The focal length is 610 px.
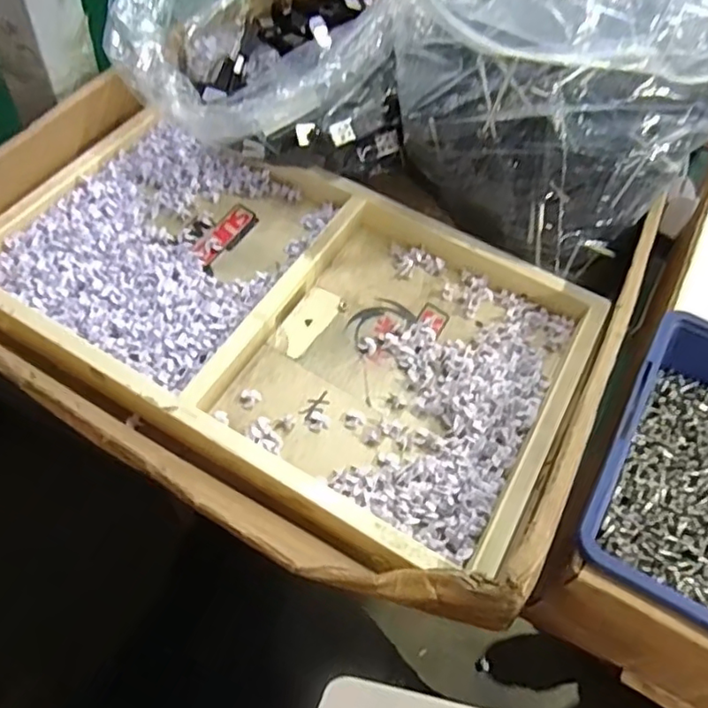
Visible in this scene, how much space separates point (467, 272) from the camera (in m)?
0.379

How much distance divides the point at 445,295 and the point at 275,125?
147mm

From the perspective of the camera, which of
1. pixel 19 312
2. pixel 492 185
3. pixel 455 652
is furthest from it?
pixel 455 652

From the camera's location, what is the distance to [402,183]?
1.436ft

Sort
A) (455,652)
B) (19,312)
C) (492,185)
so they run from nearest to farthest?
(19,312) < (492,185) < (455,652)

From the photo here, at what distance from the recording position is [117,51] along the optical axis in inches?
14.33

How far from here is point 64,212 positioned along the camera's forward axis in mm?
352

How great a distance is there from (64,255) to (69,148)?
0.078m

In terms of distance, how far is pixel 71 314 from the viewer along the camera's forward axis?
31.9 centimetres

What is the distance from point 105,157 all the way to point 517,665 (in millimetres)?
940

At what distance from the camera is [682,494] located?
292mm

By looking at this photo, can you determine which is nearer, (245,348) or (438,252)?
(245,348)

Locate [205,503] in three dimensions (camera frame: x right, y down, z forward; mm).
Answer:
(-66, 66, 263)

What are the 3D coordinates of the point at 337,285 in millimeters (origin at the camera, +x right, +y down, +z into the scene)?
(-11, -41, 367)

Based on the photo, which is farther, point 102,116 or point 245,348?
point 102,116

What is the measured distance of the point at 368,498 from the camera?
0.950 ft

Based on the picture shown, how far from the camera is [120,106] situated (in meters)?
0.391

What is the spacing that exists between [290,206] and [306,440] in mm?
169

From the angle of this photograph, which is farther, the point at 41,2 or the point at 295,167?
the point at 295,167

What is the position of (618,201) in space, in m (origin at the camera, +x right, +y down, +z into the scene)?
(0.152, -0.087, 0.361)

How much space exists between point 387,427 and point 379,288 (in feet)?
0.314

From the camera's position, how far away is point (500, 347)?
35.1cm

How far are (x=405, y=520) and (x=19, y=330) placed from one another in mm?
223
